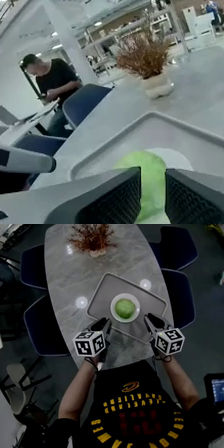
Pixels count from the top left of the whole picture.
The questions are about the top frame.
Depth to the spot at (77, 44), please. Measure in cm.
about 301.5cm
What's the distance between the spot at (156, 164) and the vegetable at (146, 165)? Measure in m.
about 0.013m
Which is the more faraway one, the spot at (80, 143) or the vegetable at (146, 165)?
the spot at (80, 143)
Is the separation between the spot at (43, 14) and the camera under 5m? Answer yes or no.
yes
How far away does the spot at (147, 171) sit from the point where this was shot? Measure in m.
about 0.200m
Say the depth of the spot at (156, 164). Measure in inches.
about 8.1in
